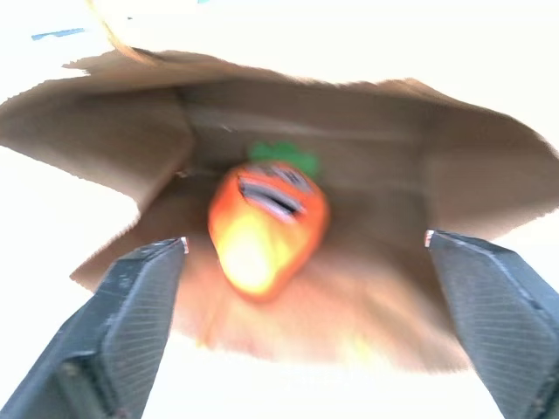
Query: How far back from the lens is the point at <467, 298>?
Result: Approximately 8.3 cm.
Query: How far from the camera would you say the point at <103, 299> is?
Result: Approximately 6.7 cm.
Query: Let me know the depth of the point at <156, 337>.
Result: Approximately 7.9 cm.
